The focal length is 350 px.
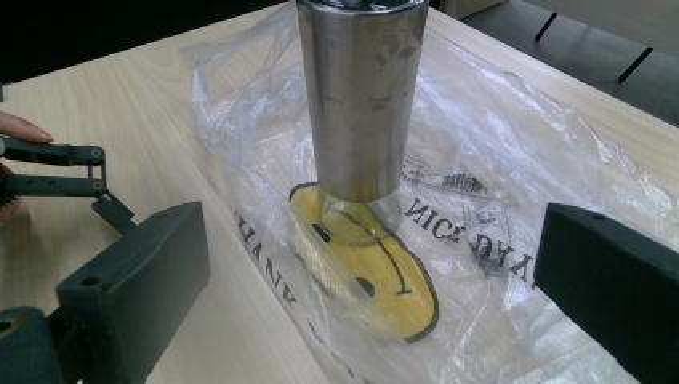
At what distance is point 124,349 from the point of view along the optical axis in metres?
0.06

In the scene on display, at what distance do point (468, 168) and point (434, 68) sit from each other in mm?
90

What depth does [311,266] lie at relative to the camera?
21.5 centimetres

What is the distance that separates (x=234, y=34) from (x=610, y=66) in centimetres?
168.8

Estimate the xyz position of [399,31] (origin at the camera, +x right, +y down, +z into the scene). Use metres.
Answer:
(0.024, -0.062, 0.135)

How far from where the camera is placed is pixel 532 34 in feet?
5.46

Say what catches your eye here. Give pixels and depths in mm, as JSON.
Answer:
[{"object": "bottle", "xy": [364, 96], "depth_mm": 154}, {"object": "smiley", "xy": [377, 277], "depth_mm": 230}]

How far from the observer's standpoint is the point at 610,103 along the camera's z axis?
34.7cm

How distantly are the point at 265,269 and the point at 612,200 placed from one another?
22.4 centimetres

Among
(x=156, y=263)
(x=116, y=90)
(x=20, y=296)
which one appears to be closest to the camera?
(x=156, y=263)

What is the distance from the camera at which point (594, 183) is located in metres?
0.22

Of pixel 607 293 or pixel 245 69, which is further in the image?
pixel 245 69

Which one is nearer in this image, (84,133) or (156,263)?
(156,263)

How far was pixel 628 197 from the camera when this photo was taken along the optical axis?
21.3cm

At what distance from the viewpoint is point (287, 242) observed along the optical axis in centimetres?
22.2

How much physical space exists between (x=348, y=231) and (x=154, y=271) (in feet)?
0.57

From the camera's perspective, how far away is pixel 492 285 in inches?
8.56

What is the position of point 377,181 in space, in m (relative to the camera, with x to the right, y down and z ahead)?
(0.022, -0.006, 0.200)
